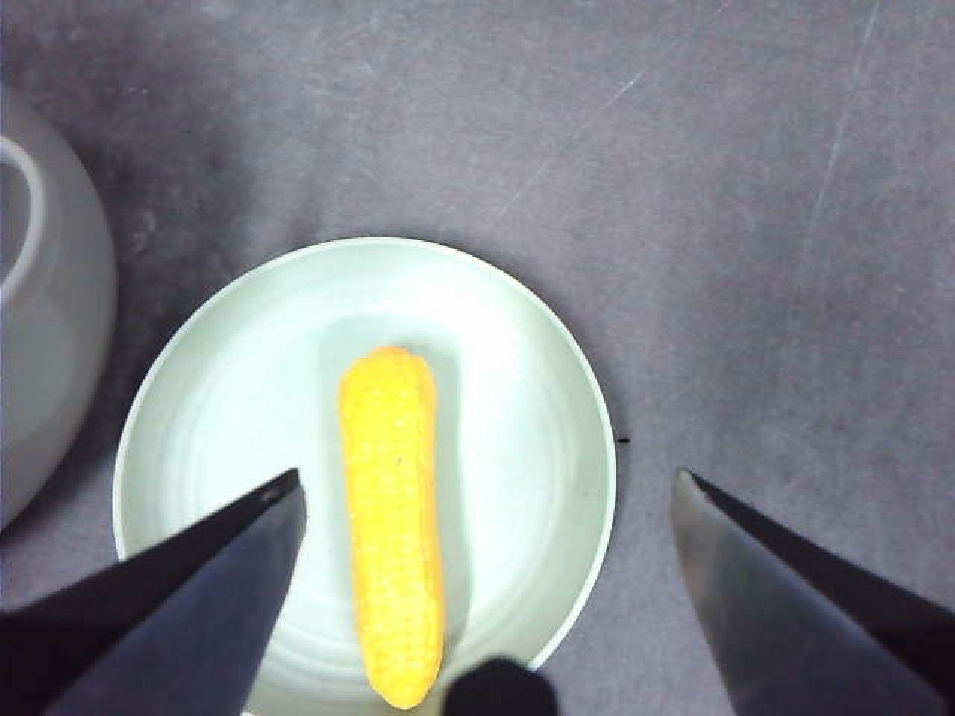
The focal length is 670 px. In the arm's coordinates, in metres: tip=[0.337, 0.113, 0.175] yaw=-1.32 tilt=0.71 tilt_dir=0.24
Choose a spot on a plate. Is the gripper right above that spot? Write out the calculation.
Plate: pixel (196, 403)
Where the gripper would land: (482, 544)
Error right in the picture ≈ -0.127 m
Error up in the picture ≈ 0.058 m
Picture right, in the arm's axes = (cos(yaw), sin(yaw)) = (cos(-1.32), sin(-1.32)) = (0.248, -0.969)
Picture up, in the arm's axes = (-sin(yaw), cos(yaw)) = (0.969, 0.248)
Move = error right × picture right + error up × picture up = -0.127 × (0.248, -0.969) + 0.058 × (0.969, 0.248) = (0.025, 0.137) m
Target = tip + move = (0.337, 0.113) + (0.025, 0.137) = (0.362, 0.250) m
Distance to move = √(0.025² + 0.137²) = 0.139 m
Lined up (within 0.02 m)? 0.139 ≥ 0.02, so no
